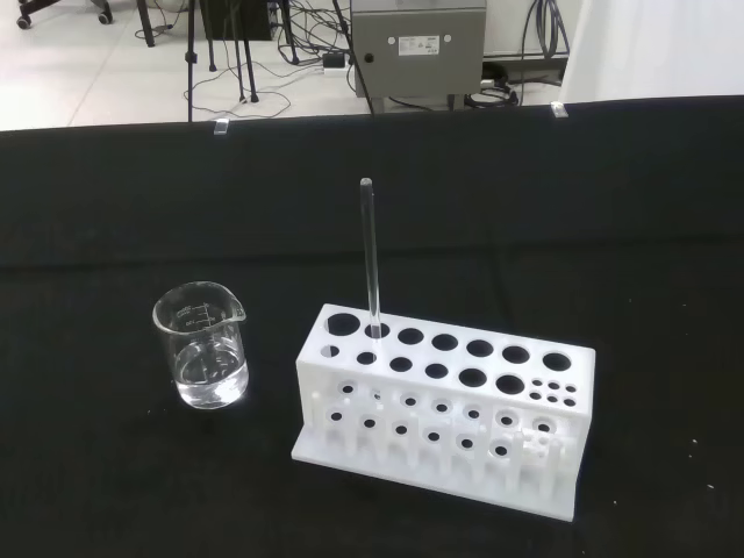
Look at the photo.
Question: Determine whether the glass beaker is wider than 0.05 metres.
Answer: yes

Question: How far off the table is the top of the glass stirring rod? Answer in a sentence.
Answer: It reaches 0.25 metres.

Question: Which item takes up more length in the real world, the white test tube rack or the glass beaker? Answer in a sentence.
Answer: That's the white test tube rack.

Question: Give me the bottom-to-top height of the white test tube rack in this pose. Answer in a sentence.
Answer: It's 0.09 metres tall.

